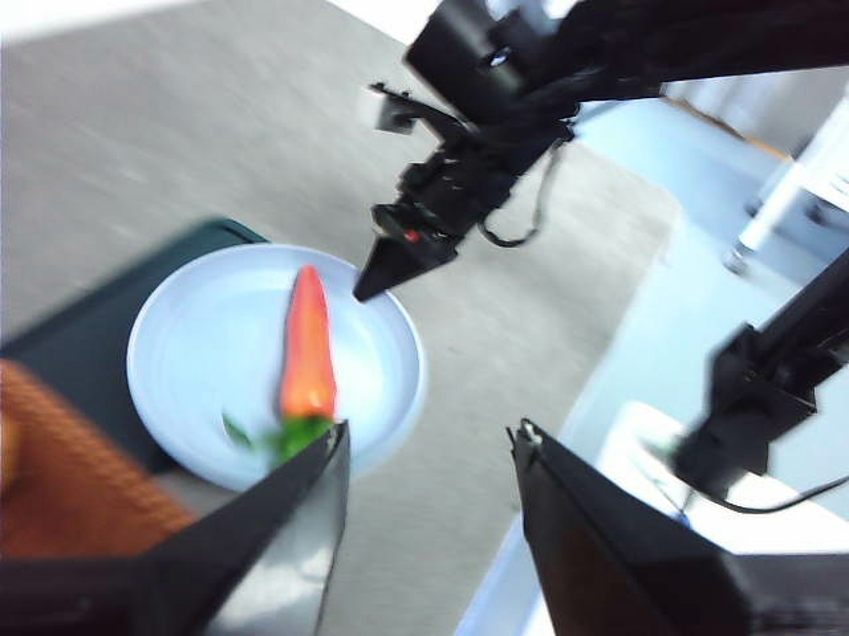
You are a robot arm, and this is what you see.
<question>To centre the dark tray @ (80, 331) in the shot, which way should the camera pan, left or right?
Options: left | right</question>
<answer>left</answer>
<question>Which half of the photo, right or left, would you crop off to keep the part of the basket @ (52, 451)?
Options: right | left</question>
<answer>right</answer>
